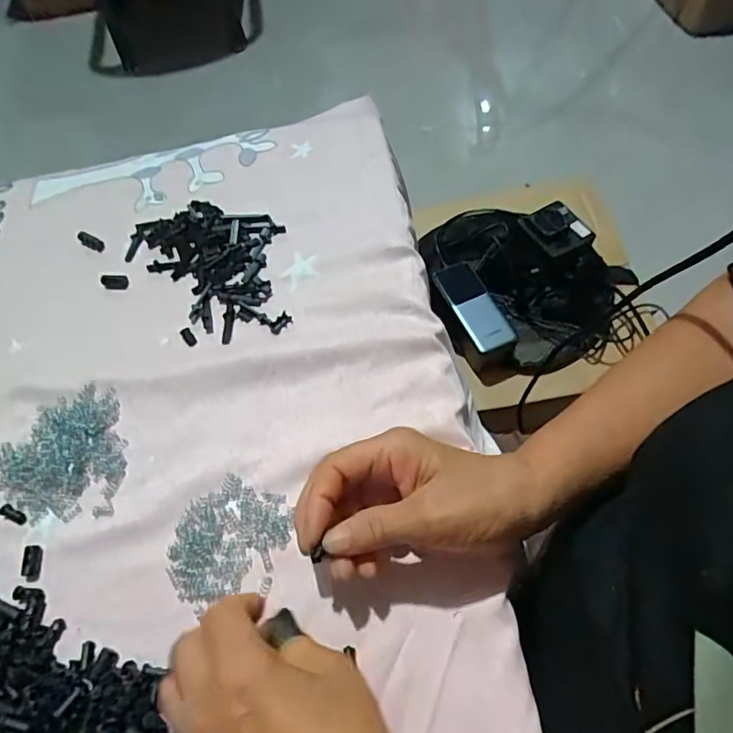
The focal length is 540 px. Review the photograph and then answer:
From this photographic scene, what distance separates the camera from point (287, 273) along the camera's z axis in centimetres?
44.8

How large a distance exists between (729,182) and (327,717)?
1773 mm

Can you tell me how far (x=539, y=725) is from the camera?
0.29 metres

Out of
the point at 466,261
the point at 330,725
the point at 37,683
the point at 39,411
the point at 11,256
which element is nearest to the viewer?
the point at 330,725

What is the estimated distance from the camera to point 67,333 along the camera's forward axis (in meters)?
0.44

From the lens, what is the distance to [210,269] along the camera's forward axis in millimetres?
450

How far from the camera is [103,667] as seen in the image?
0.32 metres

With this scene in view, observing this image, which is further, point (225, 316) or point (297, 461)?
point (225, 316)

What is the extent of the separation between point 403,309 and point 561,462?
0.559 ft

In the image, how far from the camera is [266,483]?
0.36m

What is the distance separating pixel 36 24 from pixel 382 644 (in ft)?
6.32

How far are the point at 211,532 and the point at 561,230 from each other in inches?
22.02

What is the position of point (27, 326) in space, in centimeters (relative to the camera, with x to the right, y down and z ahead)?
(-27.6, -3.3, 44.4)

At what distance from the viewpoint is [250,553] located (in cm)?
34.4

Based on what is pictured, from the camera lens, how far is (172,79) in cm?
155.4

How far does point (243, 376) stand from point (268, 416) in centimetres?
3.9

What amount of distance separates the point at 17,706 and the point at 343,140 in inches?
19.25

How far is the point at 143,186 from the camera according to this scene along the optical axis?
1.678 ft

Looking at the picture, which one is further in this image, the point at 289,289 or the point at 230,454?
the point at 289,289

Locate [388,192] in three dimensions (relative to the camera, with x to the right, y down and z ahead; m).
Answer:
(0.019, -0.154, 0.484)

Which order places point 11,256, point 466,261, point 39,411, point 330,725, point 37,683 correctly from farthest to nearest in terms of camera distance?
point 466,261, point 11,256, point 39,411, point 37,683, point 330,725

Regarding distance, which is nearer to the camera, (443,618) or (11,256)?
(443,618)

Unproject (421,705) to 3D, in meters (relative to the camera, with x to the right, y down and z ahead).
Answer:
(0.030, 0.186, 0.298)
